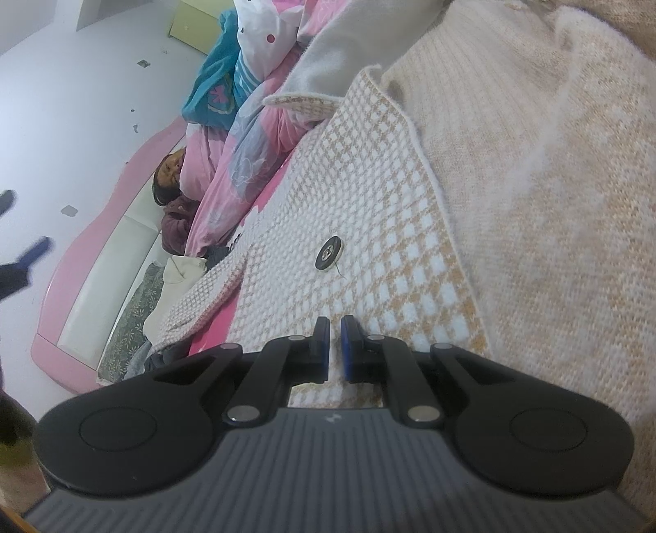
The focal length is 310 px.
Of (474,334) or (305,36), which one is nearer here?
(474,334)

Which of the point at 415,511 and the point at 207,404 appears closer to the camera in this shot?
the point at 415,511

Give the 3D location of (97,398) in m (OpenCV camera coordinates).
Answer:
(-0.057, 0.033, 0.052)

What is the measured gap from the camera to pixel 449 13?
0.23 meters

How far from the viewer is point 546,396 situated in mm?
55

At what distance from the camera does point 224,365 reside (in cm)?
7.7

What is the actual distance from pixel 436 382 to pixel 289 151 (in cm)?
66.3

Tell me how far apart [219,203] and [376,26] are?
1.929 feet

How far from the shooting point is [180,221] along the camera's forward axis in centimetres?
103.6

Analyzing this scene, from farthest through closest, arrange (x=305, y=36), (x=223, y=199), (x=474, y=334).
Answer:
(x=223, y=199) → (x=305, y=36) → (x=474, y=334)

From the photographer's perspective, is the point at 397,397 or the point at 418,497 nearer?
the point at 418,497

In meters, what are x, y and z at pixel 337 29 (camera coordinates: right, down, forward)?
(0.003, -0.292, 0.301)

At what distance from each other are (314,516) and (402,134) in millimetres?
209

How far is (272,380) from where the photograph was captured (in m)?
0.07

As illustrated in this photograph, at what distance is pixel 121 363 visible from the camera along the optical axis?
0.70 metres

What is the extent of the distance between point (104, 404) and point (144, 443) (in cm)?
1.8

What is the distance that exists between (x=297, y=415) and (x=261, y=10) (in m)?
0.77

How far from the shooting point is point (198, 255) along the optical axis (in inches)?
30.55

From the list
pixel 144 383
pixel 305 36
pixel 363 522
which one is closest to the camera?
pixel 363 522

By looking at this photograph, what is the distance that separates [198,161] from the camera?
36.54 inches

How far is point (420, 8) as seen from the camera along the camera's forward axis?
0.24 meters

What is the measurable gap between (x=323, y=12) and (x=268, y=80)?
239 mm

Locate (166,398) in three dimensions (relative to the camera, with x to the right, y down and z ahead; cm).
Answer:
(-3.9, 3.1, 5.8)
